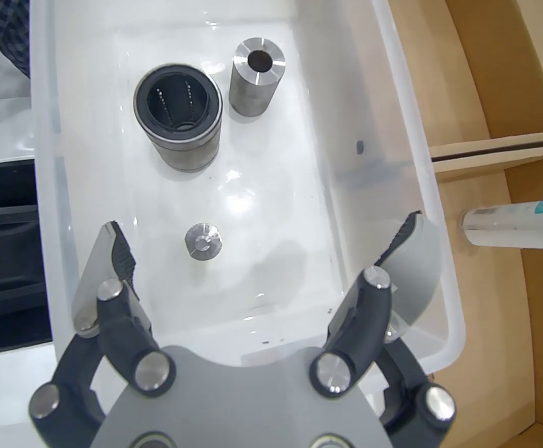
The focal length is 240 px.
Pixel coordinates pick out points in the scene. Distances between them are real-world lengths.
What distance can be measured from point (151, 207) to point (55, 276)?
103 mm

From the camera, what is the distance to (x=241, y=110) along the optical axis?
0.203 meters

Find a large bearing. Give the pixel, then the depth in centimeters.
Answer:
(177, 117), 17.9 centimeters

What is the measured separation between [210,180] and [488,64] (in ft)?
1.090

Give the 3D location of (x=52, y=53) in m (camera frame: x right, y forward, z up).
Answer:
(-0.106, 0.096, 0.082)

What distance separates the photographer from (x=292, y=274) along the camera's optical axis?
0.723 feet

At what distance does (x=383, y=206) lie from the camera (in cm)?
16.7

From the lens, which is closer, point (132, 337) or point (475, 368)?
point (132, 337)

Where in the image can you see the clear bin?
(393, 75)

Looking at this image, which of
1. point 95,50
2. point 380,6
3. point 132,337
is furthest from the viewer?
point 95,50

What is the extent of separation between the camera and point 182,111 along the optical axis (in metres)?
0.173

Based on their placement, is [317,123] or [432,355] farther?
[317,123]

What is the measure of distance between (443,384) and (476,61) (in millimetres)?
353

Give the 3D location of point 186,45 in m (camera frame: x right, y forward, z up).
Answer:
(-0.079, 0.200, 0.164)

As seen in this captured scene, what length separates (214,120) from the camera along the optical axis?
0.447 ft

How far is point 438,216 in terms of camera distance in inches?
5.36

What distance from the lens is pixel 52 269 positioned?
3.71 inches

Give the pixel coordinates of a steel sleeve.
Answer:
(256, 77)

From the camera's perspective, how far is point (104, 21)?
0.173 m

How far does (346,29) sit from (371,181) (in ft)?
0.360
